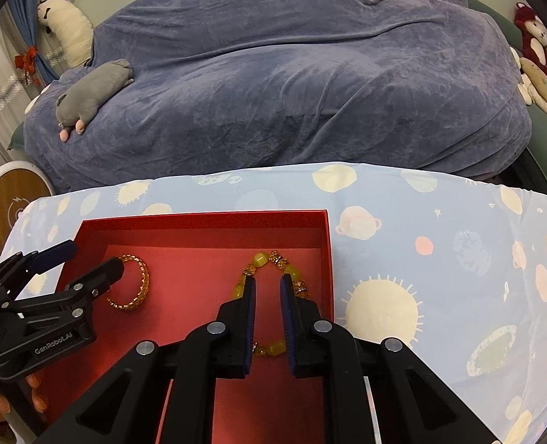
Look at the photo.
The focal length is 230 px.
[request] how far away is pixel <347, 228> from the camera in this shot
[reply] approximately 19.2 cm
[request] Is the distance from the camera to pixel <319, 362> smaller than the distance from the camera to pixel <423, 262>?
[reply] yes
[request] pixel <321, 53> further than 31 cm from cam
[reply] yes
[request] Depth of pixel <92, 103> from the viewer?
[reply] approximately 62.4 cm
